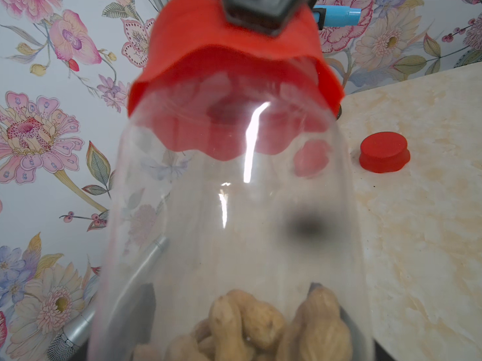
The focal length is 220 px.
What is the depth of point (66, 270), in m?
0.391
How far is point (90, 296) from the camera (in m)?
0.419
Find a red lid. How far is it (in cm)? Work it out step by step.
Pixel: (385, 155)
Opposite edges: (381, 132), (386, 172)
Apparent span = sqrt((386 - 381)^2 + (172 - 132)^2) = 40 px
True span: about 7.0 cm
Distance from the camera = focal length * true span / apparent span = 220 * 7.0 / 40 = 38.5 cm
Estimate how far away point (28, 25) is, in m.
0.383
